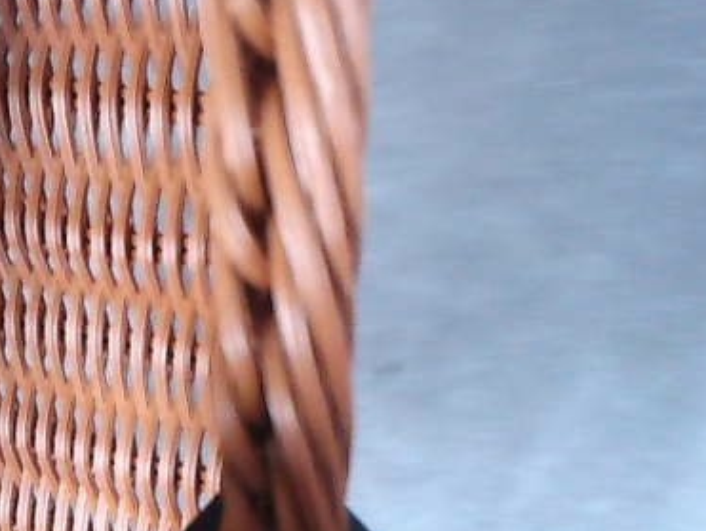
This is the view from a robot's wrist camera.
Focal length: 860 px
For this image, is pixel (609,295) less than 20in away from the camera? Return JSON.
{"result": true}
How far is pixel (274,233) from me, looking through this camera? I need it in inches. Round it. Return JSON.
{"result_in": 3}
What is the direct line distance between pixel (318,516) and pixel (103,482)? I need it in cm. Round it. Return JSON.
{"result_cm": 11}
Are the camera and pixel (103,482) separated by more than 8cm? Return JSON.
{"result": true}
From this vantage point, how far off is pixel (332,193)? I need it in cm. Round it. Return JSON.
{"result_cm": 8}
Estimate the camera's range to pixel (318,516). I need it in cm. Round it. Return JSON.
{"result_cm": 8}
